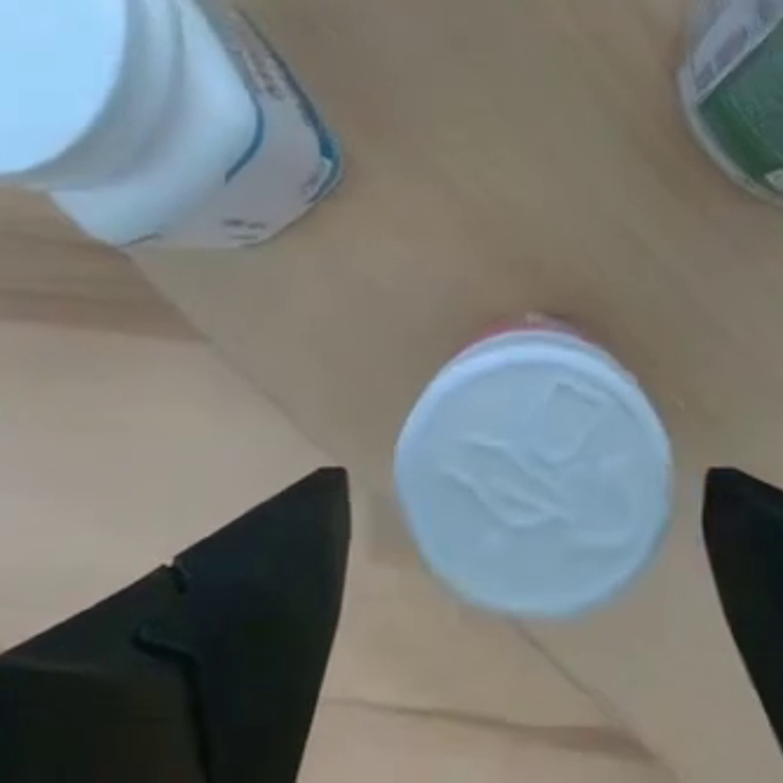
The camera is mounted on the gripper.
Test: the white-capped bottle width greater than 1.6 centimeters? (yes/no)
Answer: yes
